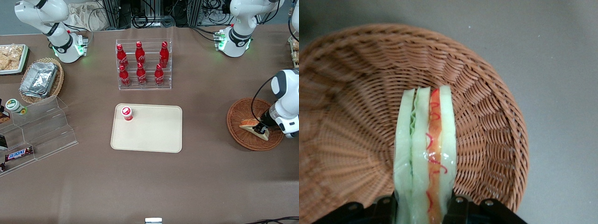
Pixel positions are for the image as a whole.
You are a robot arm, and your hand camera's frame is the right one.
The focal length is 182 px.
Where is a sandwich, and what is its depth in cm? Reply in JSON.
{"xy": [425, 158], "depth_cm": 12.6}
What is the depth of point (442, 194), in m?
0.12
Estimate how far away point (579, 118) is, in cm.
25.9
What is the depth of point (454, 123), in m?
0.14
